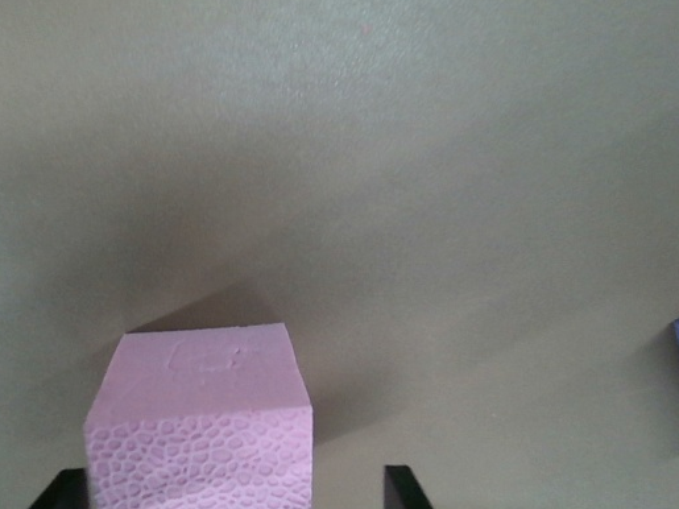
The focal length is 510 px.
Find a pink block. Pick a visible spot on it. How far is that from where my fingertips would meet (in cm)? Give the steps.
Where the fingertips would meet: pixel (237, 476), depth ≈ 16.4 cm
Pink block: pixel (198, 421), depth ≈ 12.9 cm
Ahead = object depth − fingertip depth = 12.9 − 16.4 = -3.5 cm
Right of the fingertips ≈ -0.8 cm
Down from the fingertips ≈ -2.7 cm
Straight-line distance = √(ahead² + right² + down²) = √((-3.5)² + (-0.8)² + (-2.7)²) = 4.5 cm
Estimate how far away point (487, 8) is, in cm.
16.4
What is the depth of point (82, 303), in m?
0.18
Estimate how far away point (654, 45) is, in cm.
17.2
